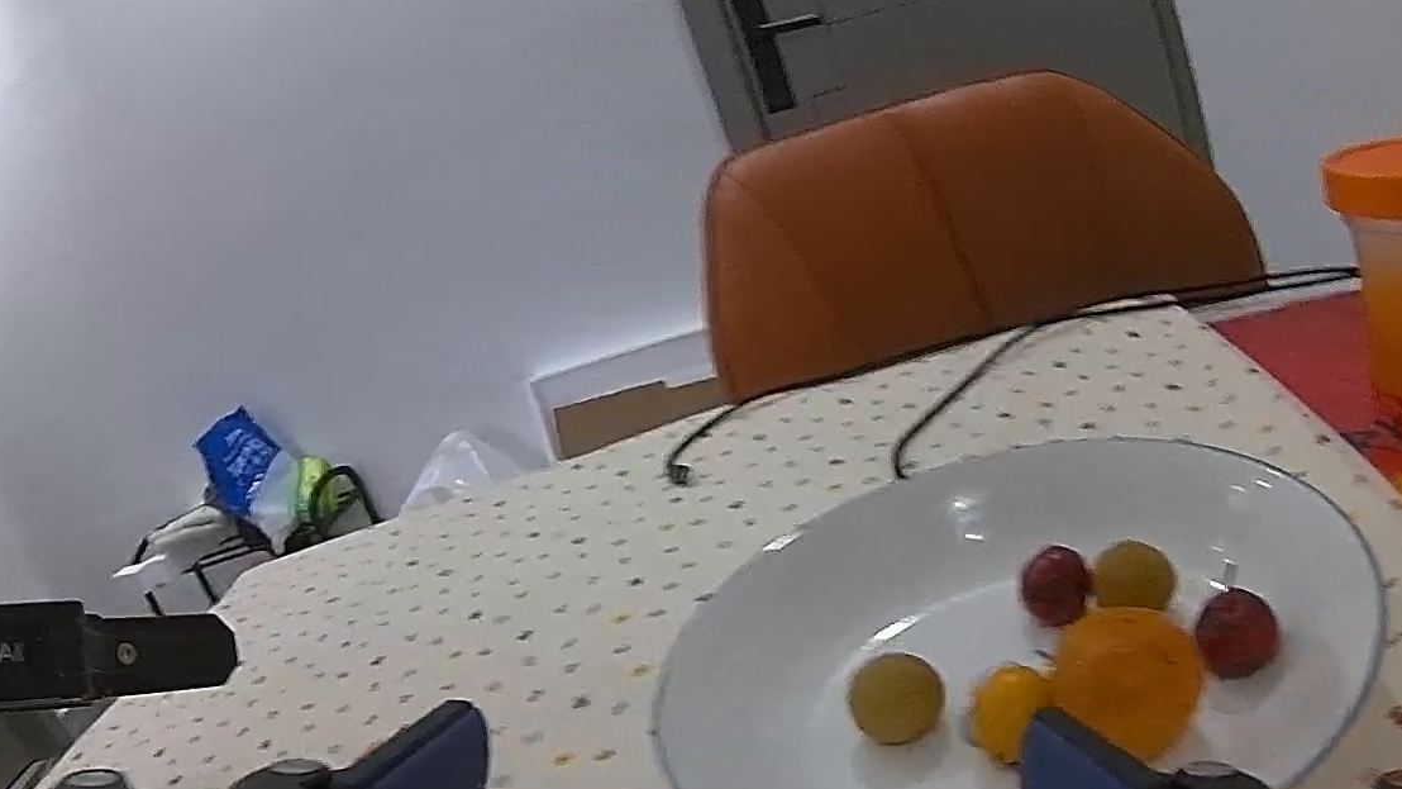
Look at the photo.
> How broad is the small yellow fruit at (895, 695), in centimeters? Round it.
It's about 3 centimeters across.
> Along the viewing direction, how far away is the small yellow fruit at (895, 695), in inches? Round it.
10 inches, roughly.
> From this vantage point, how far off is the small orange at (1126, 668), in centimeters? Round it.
The depth is 22 centimeters.
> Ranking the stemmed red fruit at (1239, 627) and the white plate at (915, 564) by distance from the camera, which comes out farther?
That's the white plate.
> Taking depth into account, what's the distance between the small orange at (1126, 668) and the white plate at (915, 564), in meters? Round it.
About 0.12 meters.
